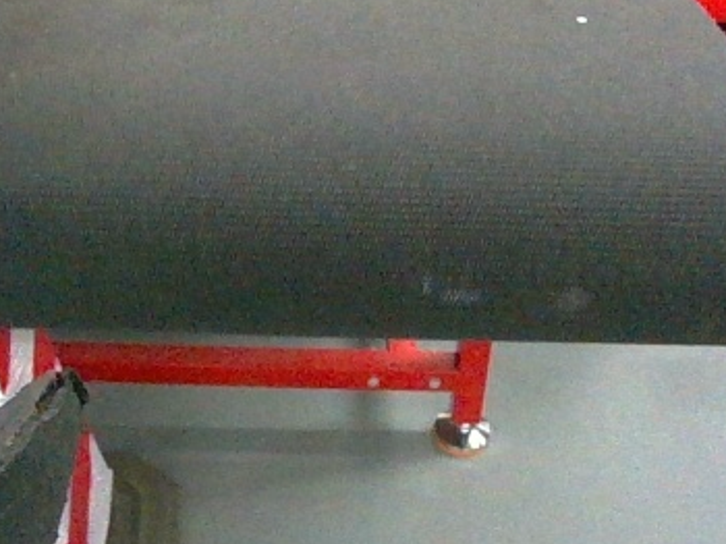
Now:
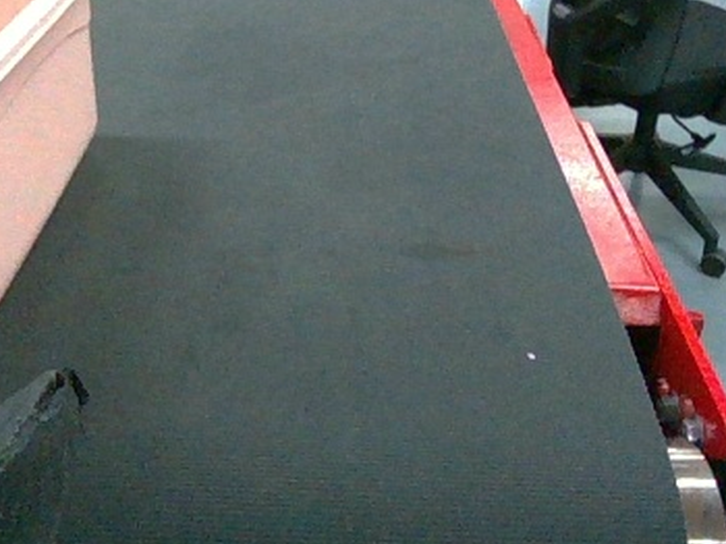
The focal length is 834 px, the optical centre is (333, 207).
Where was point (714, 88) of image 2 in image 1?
out of view
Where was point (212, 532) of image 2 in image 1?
[164, 168]
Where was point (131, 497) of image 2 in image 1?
[56, 130]
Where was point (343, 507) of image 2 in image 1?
[341, 143]
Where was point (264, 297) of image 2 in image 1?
out of view
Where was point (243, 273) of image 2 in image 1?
out of view
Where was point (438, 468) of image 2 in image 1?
[469, 104]
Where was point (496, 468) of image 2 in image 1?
[546, 104]
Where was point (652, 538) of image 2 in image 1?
out of view
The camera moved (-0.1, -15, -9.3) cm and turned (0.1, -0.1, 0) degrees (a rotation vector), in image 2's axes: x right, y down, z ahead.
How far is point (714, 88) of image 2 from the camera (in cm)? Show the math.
Same point in image 1: out of view, so can't triangulate
Estimated depth ≈ 168.8 cm
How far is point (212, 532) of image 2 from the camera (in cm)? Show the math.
Same point in image 1: (164, 168)
Lens distortion: small
Without the rotation = (164, 168) rotated by (-0.1, 0.1, 0) degrees = (166, 169)
Shift in y = 169 − 532 = -363 px
Pixels from centre = 169 − 207 = -38 px
Depth = (focal length × move down − pixels from centre × move ahead) ÷ shift = (834 × (-15) − (-38) × (-9.3)) ÷ (-363) = (-12510 − 353.4) ÷ (-363) = -12863.4 ÷ (-363) = 35.4 cm
